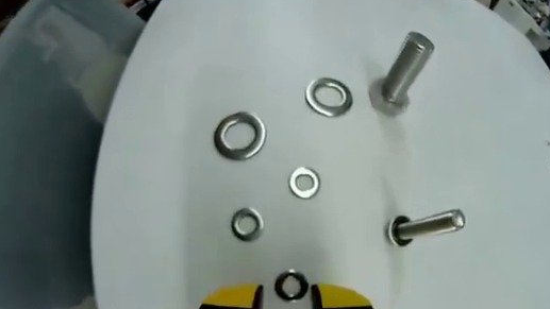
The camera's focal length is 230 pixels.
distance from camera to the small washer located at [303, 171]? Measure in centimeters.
It's roughly 14.0 cm from the lens.
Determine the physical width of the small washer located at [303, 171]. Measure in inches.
Close to 0.7 in.
